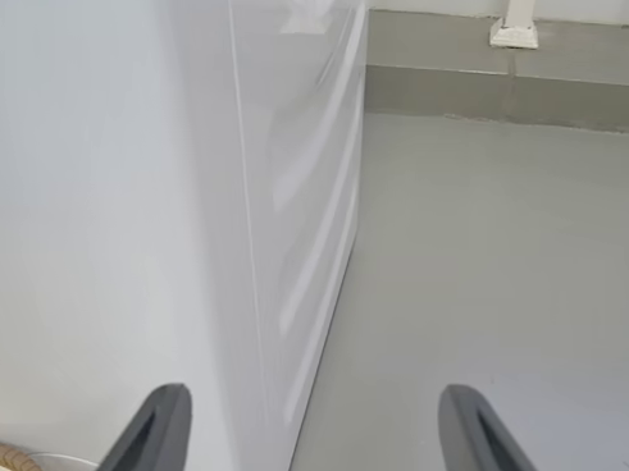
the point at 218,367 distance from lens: 26.0 cm
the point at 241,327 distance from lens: 27.6 cm
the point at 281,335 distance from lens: 35.6 cm
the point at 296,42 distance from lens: 30.6 cm
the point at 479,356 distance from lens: 55.8 cm
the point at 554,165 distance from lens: 78.8 cm
